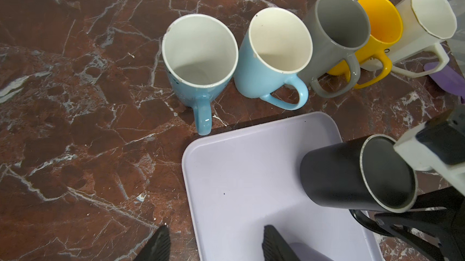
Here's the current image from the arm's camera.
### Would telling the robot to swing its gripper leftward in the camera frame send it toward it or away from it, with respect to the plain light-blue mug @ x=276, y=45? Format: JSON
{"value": "away from it"}

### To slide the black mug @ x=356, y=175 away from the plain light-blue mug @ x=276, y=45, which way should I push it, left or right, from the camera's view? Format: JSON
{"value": "right"}

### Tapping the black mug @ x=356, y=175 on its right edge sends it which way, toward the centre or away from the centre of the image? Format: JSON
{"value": "toward the centre"}

